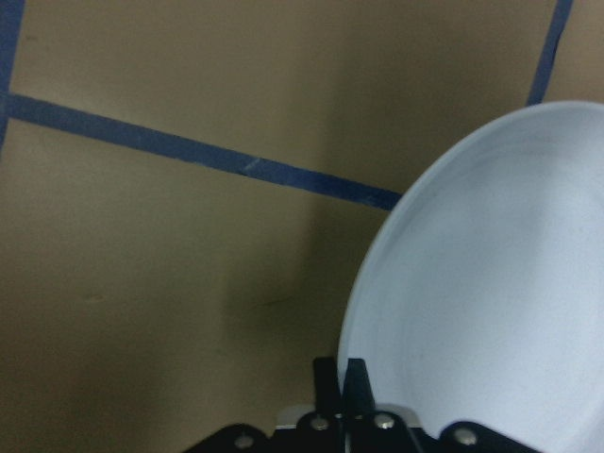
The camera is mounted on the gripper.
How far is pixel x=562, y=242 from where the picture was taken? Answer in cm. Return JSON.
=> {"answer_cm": 21.6}
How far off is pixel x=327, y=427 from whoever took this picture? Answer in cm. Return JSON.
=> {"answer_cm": 11.1}
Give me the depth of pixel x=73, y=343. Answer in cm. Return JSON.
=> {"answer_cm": 18.9}
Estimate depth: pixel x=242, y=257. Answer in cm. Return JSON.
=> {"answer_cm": 20.1}
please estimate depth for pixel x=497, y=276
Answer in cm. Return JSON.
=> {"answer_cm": 20.6}
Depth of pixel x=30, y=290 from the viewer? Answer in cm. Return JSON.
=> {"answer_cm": 18.1}
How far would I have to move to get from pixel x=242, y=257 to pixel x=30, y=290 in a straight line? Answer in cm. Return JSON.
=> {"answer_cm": 8.8}
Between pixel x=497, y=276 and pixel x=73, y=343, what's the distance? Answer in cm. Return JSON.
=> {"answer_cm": 19.4}
